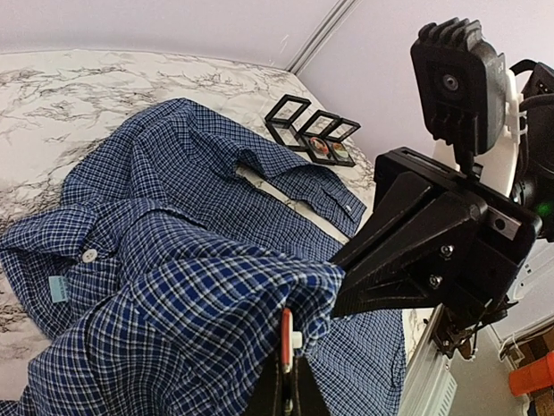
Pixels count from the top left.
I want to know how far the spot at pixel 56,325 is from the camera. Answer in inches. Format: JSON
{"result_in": 7.0}

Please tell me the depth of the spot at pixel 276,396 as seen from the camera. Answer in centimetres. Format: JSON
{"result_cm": 6.7}

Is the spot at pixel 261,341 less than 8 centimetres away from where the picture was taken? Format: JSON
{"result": false}

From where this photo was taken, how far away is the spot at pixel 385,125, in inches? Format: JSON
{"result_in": 29.1}

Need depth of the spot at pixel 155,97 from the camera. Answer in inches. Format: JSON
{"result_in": 16.8}

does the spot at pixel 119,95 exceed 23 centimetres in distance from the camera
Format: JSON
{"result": true}

